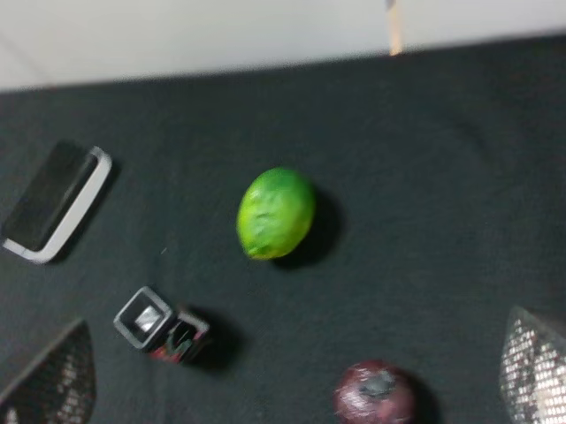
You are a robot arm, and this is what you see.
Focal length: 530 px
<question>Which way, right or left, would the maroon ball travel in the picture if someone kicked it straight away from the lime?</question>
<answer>right</answer>
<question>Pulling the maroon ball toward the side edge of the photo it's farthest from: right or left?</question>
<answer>left</answer>
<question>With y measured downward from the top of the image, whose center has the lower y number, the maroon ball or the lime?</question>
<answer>the lime</answer>
